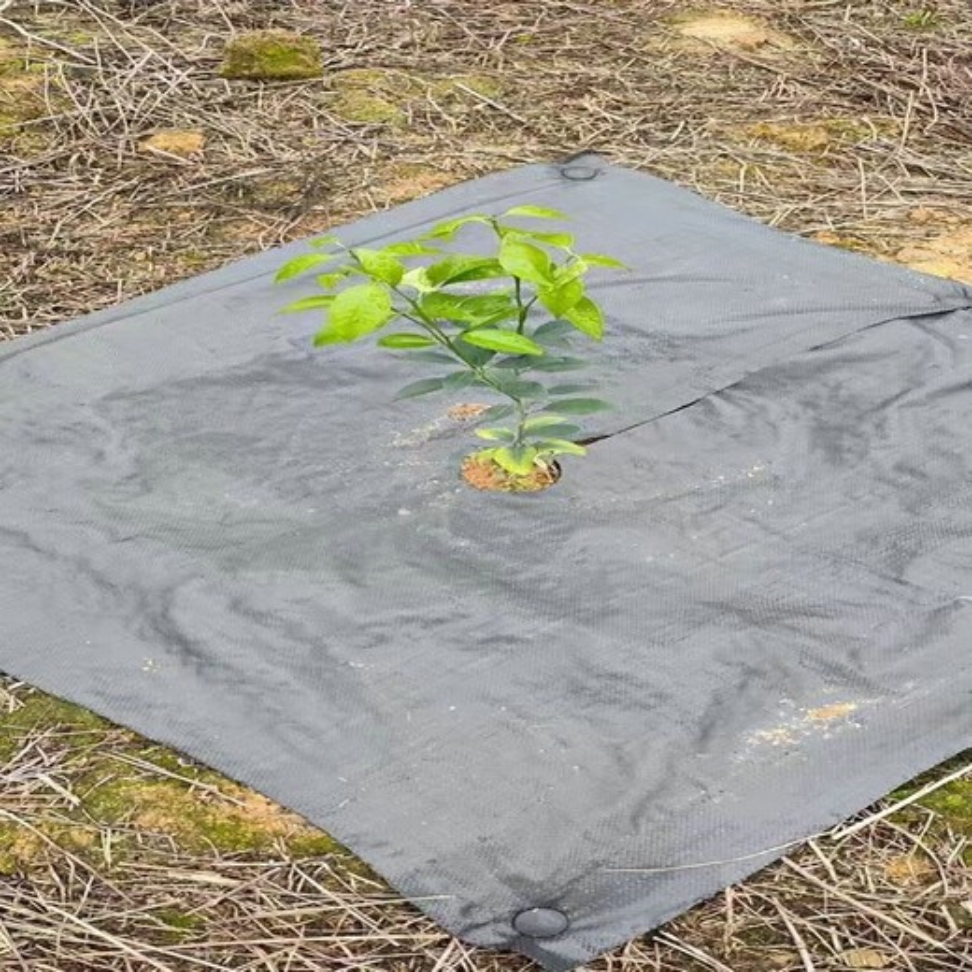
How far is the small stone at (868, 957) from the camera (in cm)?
198.0
